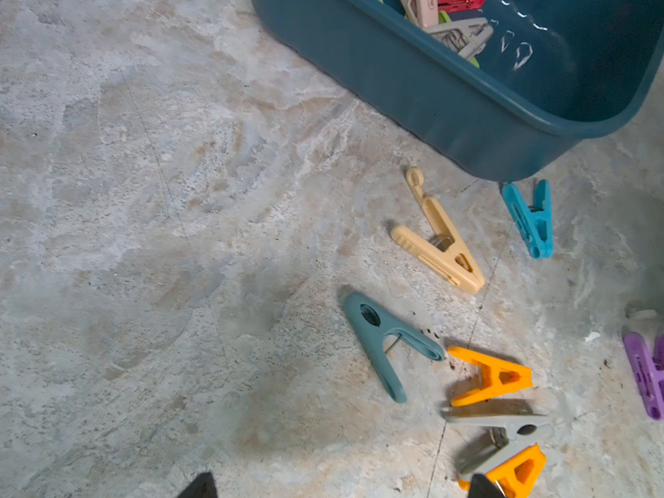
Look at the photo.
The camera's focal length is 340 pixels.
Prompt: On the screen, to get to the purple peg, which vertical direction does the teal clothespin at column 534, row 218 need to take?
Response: down

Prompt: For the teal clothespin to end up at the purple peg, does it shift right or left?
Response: right

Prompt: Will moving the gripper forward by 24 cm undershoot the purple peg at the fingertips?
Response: No

